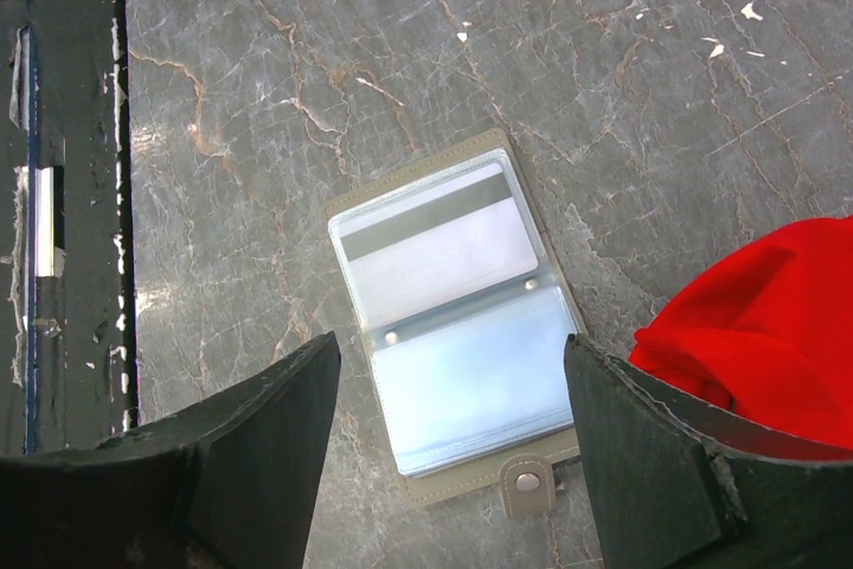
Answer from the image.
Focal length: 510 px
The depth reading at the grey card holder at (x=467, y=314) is 23.9 centimeters.
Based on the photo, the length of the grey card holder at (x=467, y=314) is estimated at 17.2 centimeters.
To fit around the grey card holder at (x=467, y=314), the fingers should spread 9.9 centimeters.
